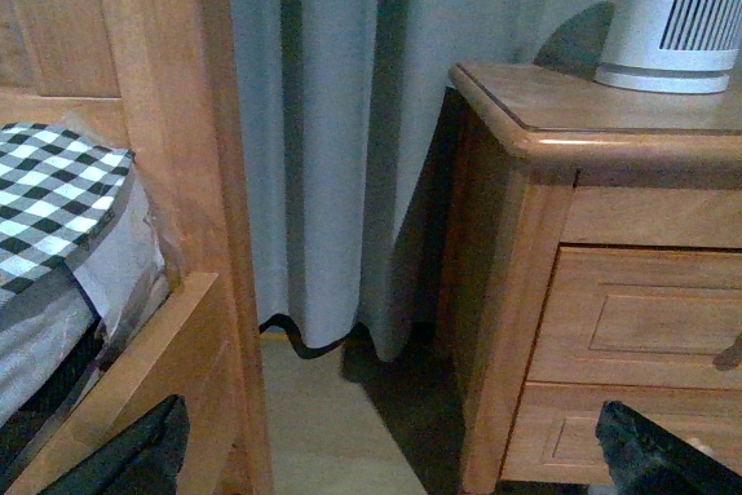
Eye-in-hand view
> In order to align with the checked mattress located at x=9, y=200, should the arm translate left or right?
The checked mattress located at x=9, y=200? left.
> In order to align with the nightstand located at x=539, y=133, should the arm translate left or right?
Pretty sure it's right.
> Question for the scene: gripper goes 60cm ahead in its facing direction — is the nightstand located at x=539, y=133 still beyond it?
nope
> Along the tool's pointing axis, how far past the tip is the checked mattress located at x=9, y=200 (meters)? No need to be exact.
0.18m along the approach axis.
